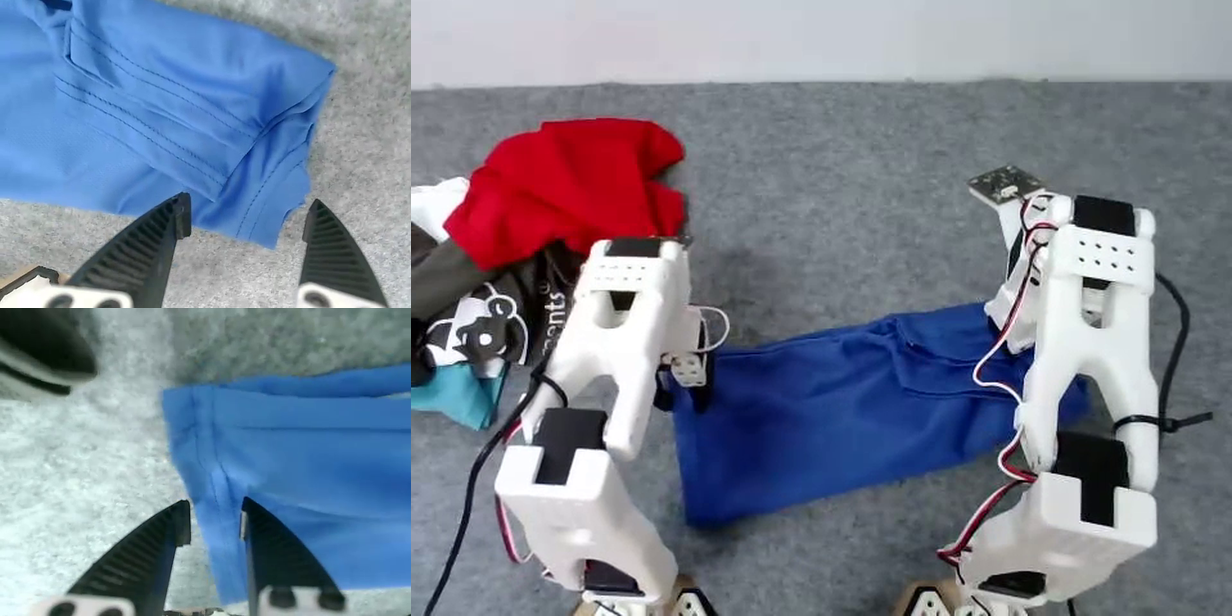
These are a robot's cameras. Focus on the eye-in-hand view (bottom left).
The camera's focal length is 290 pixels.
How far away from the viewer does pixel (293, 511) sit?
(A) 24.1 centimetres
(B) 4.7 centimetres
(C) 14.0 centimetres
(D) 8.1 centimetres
(C)
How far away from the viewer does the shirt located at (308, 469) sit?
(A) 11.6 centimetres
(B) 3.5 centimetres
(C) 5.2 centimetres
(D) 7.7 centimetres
(A)
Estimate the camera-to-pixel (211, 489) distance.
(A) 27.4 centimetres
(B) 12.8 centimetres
(B)
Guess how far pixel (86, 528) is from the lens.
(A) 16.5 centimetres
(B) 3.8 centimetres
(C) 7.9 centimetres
(A)
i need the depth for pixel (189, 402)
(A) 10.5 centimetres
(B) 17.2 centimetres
(A)
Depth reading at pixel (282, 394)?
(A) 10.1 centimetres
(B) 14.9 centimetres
(A)
